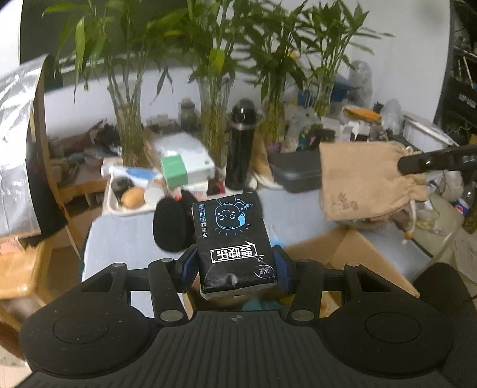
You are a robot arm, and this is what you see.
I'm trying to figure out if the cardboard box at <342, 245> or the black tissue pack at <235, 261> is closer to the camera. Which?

That's the black tissue pack.

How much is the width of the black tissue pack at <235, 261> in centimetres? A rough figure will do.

About 4cm across.

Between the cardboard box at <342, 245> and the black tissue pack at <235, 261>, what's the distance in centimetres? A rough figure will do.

27cm

